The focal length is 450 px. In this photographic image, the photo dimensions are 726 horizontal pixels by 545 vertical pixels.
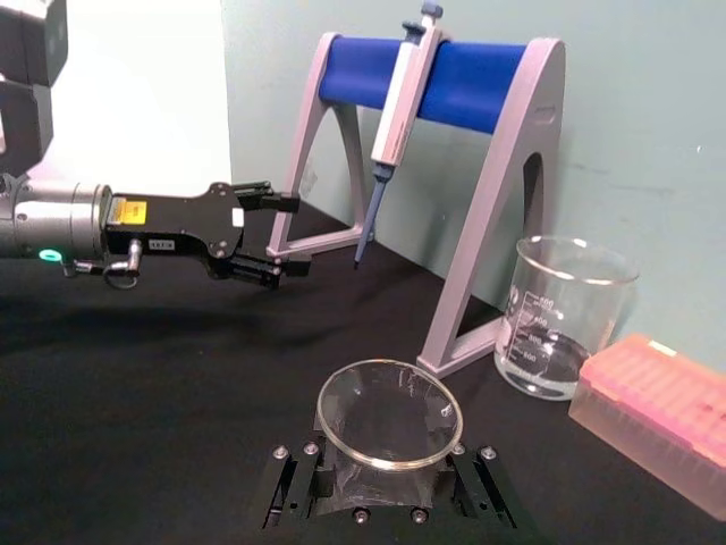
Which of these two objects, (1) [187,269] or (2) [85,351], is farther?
(1) [187,269]

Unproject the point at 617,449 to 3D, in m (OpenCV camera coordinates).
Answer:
(0.194, 0.133, 0.334)

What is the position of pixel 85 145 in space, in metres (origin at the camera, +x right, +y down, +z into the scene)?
(-0.554, -0.256, 0.894)

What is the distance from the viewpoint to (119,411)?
329mm

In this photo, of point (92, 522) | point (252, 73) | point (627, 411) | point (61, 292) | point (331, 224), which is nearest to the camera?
point (92, 522)

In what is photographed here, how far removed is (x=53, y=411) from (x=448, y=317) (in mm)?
311

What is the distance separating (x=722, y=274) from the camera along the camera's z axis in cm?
33.9

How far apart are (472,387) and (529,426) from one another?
2.19 inches

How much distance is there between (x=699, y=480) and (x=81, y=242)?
0.446m

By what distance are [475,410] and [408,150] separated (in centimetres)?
35.0

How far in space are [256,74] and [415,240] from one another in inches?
20.30

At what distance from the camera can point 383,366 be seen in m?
0.160

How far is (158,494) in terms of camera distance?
10.67 inches

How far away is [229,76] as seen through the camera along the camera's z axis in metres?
0.977

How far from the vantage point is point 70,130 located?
86.9 cm

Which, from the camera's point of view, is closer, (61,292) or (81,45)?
(61,292)

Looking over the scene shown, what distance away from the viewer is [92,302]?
46.2 cm

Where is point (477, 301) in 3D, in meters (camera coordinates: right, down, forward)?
(0.138, 0.034, 0.527)

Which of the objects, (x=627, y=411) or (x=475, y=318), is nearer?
(x=627, y=411)

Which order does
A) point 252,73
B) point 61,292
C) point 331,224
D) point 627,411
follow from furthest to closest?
point 252,73 > point 331,224 > point 61,292 > point 627,411

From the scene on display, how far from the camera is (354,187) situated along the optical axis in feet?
2.065

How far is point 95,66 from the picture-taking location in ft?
2.794

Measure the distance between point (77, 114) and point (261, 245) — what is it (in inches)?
21.61
